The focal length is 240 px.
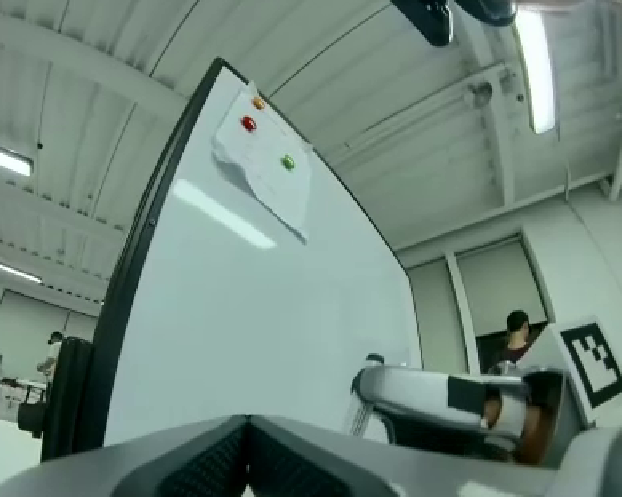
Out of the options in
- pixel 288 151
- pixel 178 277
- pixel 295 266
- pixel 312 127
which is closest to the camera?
pixel 178 277

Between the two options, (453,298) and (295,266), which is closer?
(295,266)

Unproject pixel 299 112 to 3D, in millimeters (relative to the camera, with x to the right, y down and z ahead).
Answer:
(-43, -916, 1598)

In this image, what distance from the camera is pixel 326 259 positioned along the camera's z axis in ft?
1.452

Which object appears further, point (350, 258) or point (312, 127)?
point (312, 127)

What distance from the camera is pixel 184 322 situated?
0.172 meters

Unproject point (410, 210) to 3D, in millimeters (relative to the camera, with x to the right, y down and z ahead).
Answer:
(955, -384, 2394)

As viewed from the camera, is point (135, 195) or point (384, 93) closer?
point (384, 93)

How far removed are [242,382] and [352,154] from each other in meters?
1.926

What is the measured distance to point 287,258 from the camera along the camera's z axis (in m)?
0.335

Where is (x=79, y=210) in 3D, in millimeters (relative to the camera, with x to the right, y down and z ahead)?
(-2420, -564, 1891)

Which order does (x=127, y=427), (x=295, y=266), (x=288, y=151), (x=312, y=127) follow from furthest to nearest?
(x=312, y=127) > (x=288, y=151) > (x=295, y=266) > (x=127, y=427)

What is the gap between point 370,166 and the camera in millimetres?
1988

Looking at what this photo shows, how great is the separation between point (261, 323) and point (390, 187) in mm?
2150

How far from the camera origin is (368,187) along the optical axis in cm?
216.5

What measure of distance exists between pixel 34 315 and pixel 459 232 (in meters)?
6.542

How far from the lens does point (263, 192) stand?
339mm

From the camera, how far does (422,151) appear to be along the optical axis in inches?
73.69

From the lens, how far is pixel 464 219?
238.4cm

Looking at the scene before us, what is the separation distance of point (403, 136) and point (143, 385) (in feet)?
6.725

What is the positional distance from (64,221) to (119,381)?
3.005 metres

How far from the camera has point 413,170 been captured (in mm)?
2018

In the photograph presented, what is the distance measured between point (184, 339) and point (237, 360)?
0.196ft
